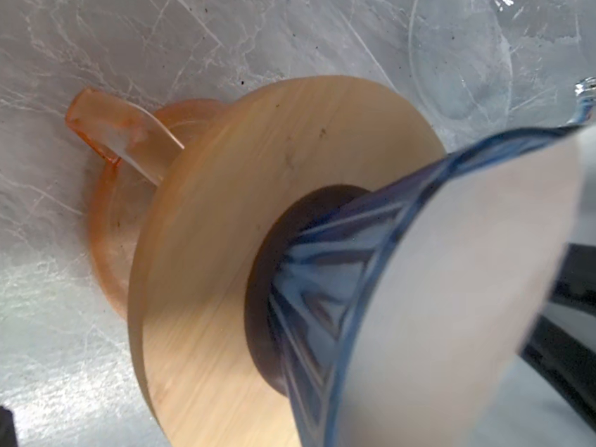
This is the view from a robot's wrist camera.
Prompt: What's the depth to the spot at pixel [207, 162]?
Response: Roughly 116 millimeters from the viewpoint.

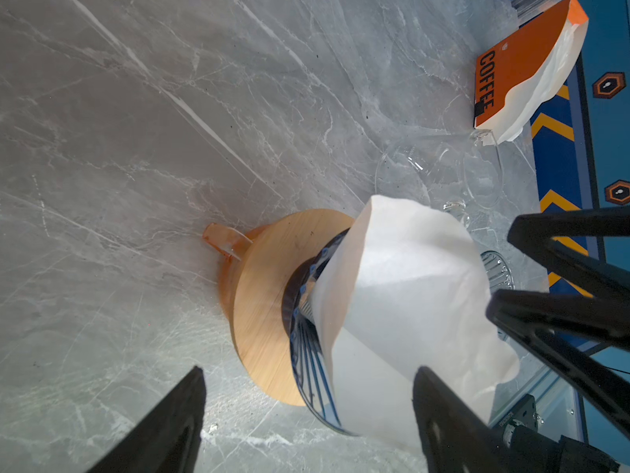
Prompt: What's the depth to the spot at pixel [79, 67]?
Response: Roughly 193 millimeters from the viewpoint.

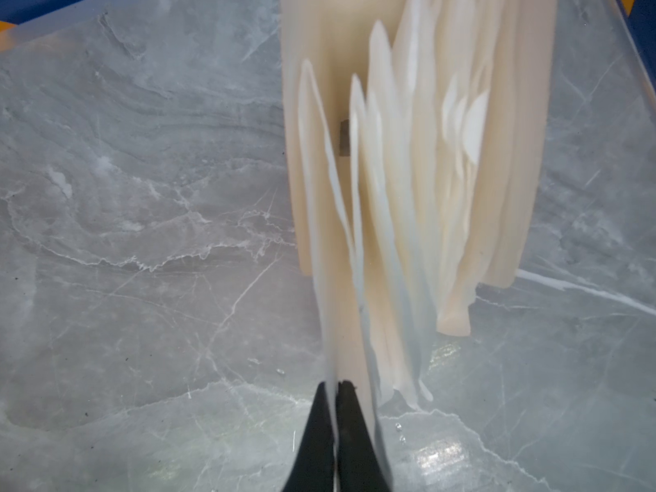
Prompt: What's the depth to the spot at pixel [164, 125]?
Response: Roughly 189 millimeters from the viewpoint.

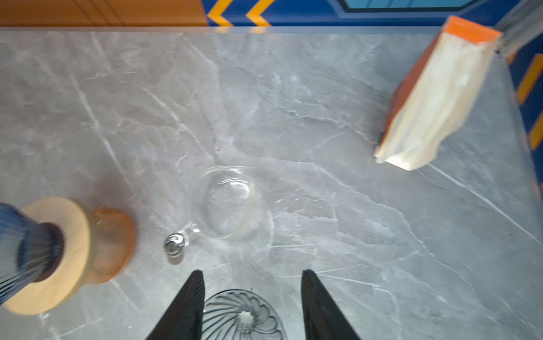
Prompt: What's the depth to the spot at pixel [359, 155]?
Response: Roughly 353 millimeters from the viewpoint.

